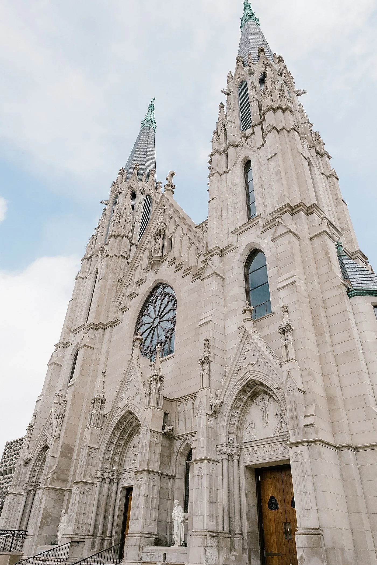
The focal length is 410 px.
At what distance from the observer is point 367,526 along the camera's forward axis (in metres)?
10.2

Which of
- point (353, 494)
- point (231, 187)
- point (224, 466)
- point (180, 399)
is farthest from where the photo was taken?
point (231, 187)

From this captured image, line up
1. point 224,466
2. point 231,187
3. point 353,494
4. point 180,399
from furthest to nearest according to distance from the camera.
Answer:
point 231,187 > point 180,399 > point 224,466 > point 353,494

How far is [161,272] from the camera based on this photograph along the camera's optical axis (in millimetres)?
22547

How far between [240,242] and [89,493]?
12482mm

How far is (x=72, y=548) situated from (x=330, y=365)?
12.1 meters

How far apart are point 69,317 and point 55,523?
14234mm

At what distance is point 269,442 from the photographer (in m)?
12.5

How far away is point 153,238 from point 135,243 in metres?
5.89

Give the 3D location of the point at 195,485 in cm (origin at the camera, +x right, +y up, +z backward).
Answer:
(22, -638, -1280)

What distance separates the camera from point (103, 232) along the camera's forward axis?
3259 cm

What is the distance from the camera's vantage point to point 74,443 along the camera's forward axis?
20.5 m

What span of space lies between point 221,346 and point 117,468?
7.49 metres

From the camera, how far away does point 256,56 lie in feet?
91.2

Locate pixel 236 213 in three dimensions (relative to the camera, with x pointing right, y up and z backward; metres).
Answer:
(2.23, 3.22, -19.06)

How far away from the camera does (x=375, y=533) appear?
10.0 metres

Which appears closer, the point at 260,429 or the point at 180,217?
the point at 260,429

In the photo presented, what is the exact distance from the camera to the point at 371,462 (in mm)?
10688

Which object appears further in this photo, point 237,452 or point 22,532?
point 22,532

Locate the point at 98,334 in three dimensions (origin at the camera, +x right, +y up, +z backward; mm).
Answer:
(-5347, -3109, -24203)

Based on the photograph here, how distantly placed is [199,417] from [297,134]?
13.1 m

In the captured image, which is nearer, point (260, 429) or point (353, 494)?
point (353, 494)

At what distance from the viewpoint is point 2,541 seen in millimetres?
20938
